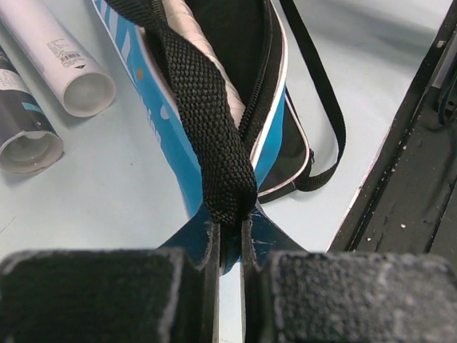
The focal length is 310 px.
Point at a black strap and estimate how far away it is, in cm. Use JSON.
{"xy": [306, 184], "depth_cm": 31.7}
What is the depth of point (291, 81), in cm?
40.3
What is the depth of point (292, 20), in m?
0.452
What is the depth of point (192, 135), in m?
0.106
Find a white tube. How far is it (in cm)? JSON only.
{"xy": [71, 73], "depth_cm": 35.2}
